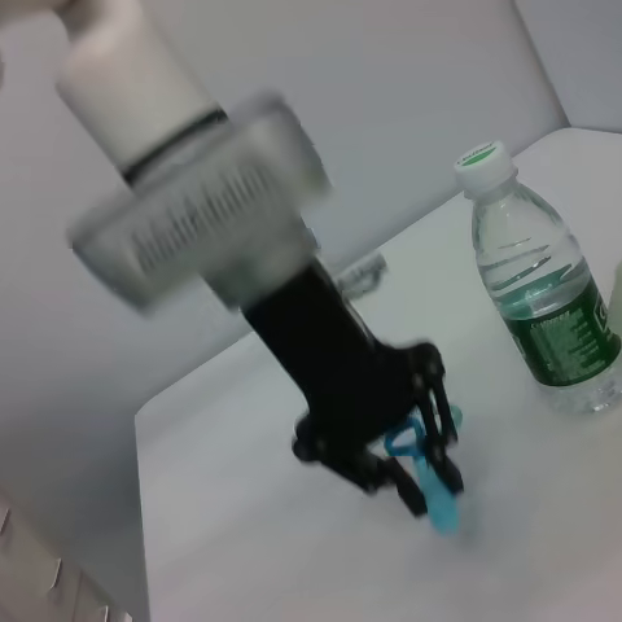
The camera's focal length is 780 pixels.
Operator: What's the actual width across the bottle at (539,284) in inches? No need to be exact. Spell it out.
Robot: two inches
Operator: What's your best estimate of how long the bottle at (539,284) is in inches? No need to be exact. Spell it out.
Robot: seven inches
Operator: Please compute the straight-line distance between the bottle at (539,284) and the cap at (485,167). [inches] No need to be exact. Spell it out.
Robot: three inches
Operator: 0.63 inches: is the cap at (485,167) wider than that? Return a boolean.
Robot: true
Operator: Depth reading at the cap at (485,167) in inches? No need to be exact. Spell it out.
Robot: seventeen inches
